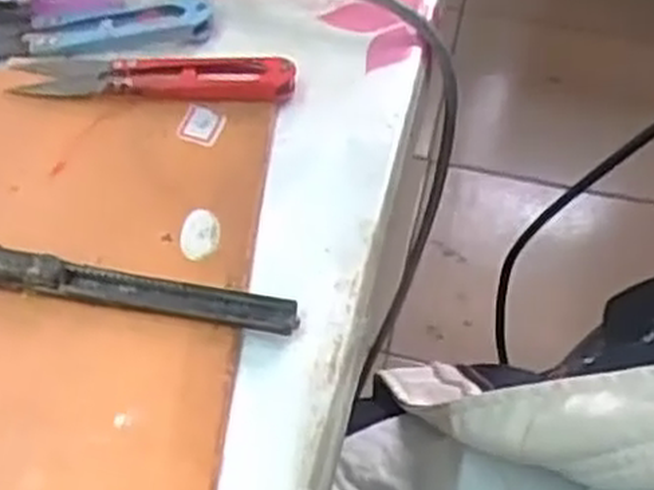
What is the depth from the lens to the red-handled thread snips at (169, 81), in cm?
33.4
